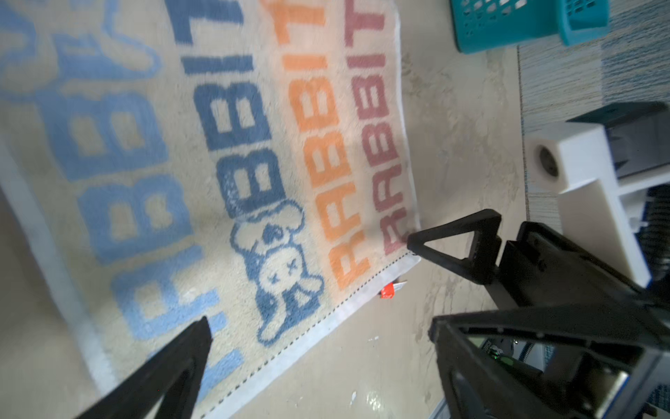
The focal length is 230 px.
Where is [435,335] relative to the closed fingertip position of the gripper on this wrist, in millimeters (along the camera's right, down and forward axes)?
(65, 19, 38)

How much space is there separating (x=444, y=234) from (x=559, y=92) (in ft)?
1.627

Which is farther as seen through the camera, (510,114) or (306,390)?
(510,114)

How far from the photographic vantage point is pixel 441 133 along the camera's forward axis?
29.6 cm

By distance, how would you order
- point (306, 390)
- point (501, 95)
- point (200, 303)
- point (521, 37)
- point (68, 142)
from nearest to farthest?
point (68, 142) → point (200, 303) → point (306, 390) → point (521, 37) → point (501, 95)

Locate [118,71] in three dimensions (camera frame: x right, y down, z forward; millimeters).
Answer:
(-100, -60, 115)

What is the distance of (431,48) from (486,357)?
31.0 centimetres

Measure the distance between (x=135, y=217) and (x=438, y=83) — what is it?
0.326m

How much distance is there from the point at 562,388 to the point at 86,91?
0.869 feet

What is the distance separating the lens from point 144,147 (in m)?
0.122

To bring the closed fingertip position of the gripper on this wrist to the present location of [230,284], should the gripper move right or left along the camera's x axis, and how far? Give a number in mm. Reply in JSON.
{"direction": "left", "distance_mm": 58}

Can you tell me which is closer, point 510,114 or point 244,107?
point 244,107

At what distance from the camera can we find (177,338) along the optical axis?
0.082 meters

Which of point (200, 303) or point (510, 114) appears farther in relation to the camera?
point (510, 114)

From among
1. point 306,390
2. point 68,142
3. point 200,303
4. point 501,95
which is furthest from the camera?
point 501,95

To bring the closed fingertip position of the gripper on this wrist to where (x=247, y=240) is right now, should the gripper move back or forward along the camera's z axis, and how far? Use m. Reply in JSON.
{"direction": "forward", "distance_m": 0.061}

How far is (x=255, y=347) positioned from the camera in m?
0.161

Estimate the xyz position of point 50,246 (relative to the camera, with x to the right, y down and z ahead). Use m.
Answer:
(-0.121, 0.019, 0.105)

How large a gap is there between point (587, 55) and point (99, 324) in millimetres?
733

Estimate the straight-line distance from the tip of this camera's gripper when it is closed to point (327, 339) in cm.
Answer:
11.7

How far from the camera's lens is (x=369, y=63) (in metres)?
0.216

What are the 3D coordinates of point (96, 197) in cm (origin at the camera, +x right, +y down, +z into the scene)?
(-10.8, -0.2, 11.2)

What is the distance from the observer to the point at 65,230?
107mm

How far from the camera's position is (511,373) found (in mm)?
138

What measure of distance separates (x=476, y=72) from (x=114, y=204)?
1.471 ft

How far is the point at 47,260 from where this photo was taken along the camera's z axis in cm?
10.5

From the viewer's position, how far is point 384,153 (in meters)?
0.231
